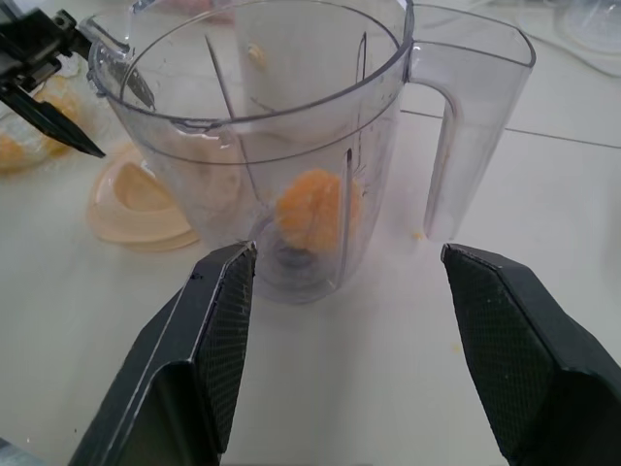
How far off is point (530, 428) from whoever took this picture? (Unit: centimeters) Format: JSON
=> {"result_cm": 6.2}
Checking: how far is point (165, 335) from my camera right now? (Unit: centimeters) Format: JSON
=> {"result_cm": 6.0}
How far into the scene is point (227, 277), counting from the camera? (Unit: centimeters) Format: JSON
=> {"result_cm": 7.4}
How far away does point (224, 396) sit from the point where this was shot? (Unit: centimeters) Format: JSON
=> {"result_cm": 6.8}
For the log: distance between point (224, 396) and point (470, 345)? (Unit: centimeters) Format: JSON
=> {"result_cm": 5.4}
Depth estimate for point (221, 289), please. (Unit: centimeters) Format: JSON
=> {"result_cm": 6.9}
